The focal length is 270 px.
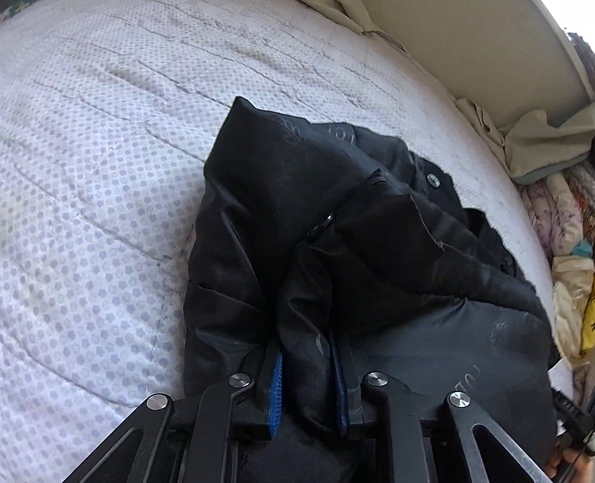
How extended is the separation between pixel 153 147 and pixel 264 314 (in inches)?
5.05

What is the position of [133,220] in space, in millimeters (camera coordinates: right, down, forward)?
(-86, -12, 123)

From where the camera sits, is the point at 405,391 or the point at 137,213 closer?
the point at 405,391

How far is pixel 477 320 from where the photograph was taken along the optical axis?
14.5 cm

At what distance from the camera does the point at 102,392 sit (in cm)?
8.0

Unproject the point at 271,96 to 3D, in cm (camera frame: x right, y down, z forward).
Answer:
(-2.5, -14.0, 23.4)

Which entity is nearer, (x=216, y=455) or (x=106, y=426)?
(x=216, y=455)

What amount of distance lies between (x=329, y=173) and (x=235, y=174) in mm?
41

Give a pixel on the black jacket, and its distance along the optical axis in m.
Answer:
(356, 235), 0.110 m

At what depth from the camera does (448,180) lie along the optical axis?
25.4 cm

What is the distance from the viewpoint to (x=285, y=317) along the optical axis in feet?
0.327

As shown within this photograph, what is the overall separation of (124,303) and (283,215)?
8.3cm

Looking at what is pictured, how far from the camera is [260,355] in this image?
0.092 meters

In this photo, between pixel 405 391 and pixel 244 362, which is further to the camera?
pixel 244 362

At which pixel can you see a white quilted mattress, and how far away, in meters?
(93, 182), 0.118 meters

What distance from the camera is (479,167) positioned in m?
0.473

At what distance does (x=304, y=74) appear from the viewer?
0.280 m

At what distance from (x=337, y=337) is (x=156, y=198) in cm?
11.8

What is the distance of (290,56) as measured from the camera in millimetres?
284
